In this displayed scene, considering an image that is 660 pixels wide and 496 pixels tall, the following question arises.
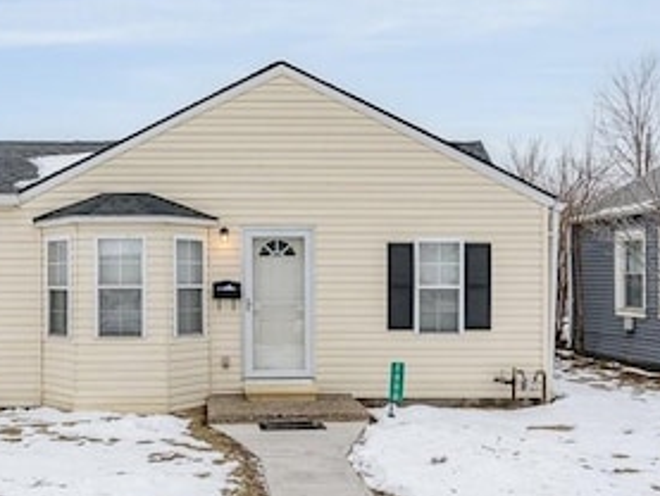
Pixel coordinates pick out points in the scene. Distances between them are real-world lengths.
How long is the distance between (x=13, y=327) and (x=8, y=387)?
2.74 ft

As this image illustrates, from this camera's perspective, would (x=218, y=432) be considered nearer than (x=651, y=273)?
Yes

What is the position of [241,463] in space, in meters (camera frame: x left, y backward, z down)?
(0.90, -7.97, 2.17)

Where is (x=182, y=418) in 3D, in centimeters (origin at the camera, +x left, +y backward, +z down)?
(190, -1006, 218)

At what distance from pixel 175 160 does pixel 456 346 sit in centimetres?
475

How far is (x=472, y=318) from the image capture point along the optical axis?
11683 millimetres

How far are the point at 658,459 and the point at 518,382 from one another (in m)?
3.32

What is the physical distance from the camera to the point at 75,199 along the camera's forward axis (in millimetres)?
10947

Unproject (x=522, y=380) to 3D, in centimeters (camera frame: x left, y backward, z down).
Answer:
(-269, -1178, 189)

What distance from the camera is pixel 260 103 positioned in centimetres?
1122

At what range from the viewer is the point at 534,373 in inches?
467

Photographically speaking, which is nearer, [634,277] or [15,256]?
[15,256]

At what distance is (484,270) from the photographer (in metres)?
11.6

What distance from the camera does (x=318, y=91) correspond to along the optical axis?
11.3 m

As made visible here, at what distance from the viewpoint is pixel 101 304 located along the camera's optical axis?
1032cm

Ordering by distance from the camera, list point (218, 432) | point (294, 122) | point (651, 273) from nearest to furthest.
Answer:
point (218, 432) < point (294, 122) < point (651, 273)

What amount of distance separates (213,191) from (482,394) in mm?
4770

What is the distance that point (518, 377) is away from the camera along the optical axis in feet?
38.7

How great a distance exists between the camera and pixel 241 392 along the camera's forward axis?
1107 cm

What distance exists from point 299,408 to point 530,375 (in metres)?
3.59

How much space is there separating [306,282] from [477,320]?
98.4 inches

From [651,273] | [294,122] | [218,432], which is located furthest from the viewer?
[651,273]

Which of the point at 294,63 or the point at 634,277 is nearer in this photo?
the point at 294,63
